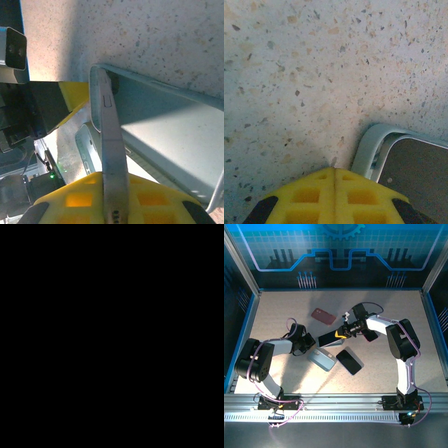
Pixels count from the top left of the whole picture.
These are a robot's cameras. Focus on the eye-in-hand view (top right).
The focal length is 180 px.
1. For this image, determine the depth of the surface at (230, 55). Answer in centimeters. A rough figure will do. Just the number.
6
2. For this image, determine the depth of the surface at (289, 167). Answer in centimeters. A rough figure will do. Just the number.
8
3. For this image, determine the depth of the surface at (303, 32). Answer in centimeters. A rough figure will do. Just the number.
7
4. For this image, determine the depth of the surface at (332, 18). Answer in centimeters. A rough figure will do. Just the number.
7
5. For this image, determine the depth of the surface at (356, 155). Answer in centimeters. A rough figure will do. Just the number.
10
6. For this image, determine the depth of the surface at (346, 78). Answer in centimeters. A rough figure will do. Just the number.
9
